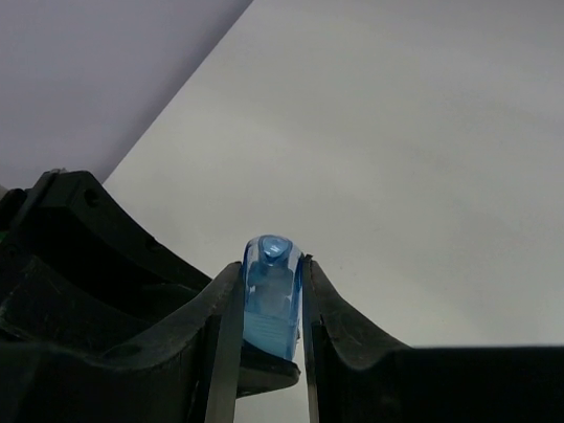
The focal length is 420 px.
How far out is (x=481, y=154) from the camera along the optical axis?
359 mm

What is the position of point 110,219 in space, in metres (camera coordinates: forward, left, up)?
(0.155, 0.064, -0.003)

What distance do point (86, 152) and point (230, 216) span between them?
33.0cm

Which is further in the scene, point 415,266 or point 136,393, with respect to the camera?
point 415,266

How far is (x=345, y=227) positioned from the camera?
39.6 centimetres

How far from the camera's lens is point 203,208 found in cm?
50.2

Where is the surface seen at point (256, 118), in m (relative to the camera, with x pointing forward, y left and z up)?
(0.519, 0.031, 0.115)

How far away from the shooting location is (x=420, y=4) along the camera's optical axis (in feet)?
1.520

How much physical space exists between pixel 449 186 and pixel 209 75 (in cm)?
39.2

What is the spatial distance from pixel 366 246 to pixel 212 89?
0.341m

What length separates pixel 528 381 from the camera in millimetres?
32

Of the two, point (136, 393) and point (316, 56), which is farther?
point (316, 56)

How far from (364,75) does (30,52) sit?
43.8 centimetres

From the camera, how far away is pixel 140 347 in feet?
0.253

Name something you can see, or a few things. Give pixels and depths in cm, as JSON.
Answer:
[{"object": "highlighter", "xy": [272, 295], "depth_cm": 14.5}]

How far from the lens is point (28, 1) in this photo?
52.2 cm

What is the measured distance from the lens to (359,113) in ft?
1.455

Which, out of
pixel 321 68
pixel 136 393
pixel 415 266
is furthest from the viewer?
pixel 321 68
